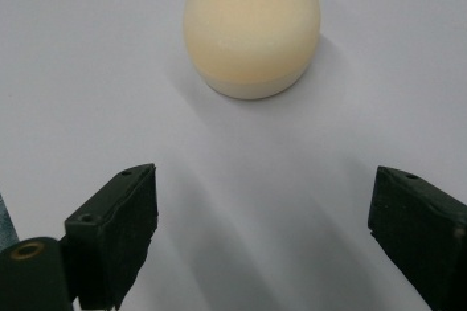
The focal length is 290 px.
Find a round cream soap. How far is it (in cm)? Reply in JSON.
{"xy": [252, 37], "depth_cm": 12.0}
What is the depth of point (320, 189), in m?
0.124
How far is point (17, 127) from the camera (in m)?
0.150
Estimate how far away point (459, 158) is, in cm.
12.6
